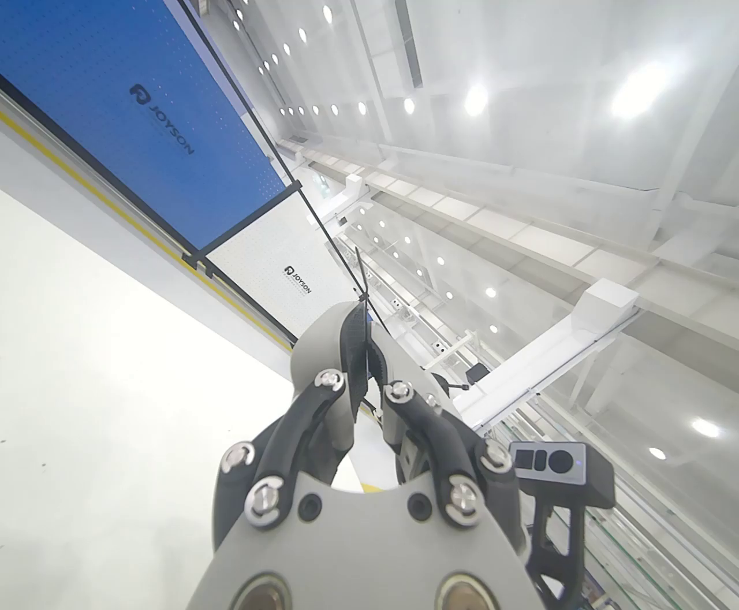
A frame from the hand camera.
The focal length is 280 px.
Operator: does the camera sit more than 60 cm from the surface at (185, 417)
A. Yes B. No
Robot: B
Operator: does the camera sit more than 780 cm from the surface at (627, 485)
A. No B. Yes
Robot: A
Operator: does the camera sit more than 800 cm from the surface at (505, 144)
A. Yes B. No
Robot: B
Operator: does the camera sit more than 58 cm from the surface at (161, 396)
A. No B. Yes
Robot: A
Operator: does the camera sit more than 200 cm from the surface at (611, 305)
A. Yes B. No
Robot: A
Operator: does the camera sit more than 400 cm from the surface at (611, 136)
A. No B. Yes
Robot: A
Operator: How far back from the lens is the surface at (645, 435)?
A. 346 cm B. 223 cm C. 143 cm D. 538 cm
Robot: A
